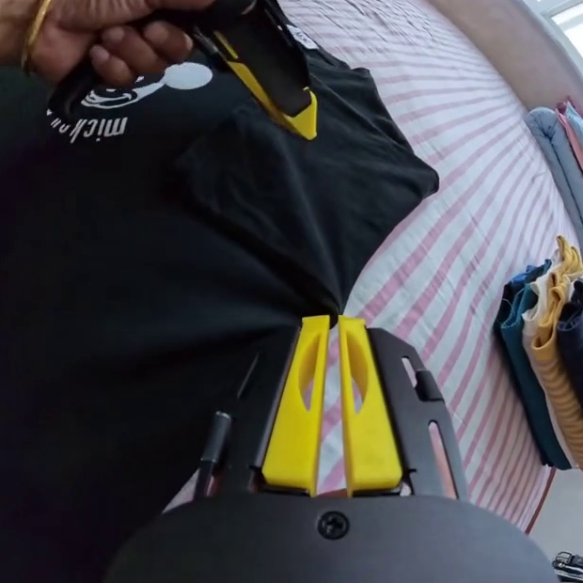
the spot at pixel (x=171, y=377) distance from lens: 0.127 metres
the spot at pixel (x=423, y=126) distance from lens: 0.262 metres
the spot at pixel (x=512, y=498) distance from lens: 0.185 metres
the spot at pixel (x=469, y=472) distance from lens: 0.176 metres
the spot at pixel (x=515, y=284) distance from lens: 0.252 metres
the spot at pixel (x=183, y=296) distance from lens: 0.137 metres
